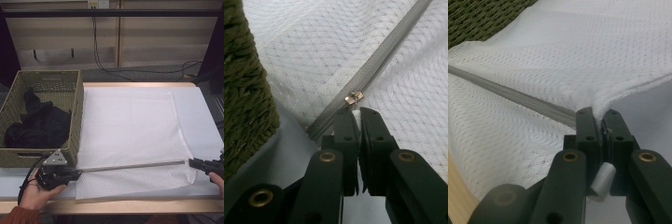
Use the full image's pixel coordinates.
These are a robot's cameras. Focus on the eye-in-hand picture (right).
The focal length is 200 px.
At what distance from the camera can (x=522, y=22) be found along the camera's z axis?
0.415 m

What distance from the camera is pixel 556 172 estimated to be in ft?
0.210

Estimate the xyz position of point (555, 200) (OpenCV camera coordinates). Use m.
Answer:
(-0.001, 0.023, 0.052)

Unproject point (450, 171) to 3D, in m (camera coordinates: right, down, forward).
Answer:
(-0.132, 0.072, 0.257)

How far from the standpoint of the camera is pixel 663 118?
17.4cm

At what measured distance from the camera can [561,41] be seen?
31.6 centimetres

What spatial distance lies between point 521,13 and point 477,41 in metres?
0.116

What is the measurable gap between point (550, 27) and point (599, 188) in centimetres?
33.6

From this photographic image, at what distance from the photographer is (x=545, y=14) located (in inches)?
15.67

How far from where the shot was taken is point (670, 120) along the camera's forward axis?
0.170 metres

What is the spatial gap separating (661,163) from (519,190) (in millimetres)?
45

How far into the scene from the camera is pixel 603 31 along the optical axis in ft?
0.952

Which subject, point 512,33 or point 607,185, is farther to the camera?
point 512,33

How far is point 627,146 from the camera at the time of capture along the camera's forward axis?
7.7cm

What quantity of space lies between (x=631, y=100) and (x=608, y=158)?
13.0 centimetres

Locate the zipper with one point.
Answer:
[507, 93]

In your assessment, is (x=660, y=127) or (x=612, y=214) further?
(x=660, y=127)

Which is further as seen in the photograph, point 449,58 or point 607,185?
point 449,58
